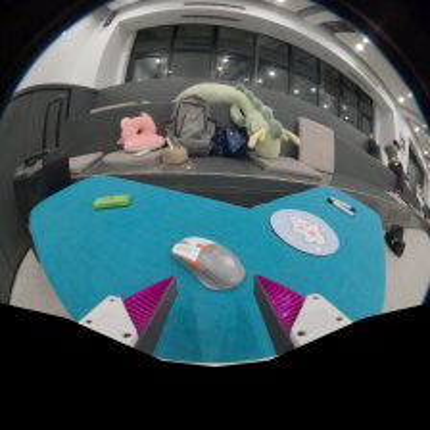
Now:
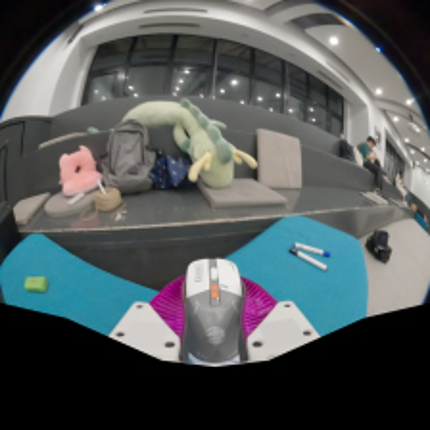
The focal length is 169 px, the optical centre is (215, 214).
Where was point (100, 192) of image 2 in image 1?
[169, 149]
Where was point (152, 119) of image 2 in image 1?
[211, 98]
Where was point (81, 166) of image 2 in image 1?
[143, 129]
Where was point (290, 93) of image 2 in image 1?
[325, 89]
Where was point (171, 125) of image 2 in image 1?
[229, 104]
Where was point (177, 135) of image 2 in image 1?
[234, 113]
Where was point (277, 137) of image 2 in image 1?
[315, 125]
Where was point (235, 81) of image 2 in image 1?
[273, 73]
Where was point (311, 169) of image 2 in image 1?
[343, 159]
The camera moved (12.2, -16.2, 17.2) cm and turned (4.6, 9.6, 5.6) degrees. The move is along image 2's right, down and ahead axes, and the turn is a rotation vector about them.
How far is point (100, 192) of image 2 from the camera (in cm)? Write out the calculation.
Match in image 1: (169, 149)
Lens distortion: too large to triangulate
Estimated depth ~ 67.4 cm
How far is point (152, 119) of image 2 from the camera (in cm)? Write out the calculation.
Match in image 1: (211, 98)
Lens distortion: too large to triangulate
Estimated depth ~ 93.5 cm
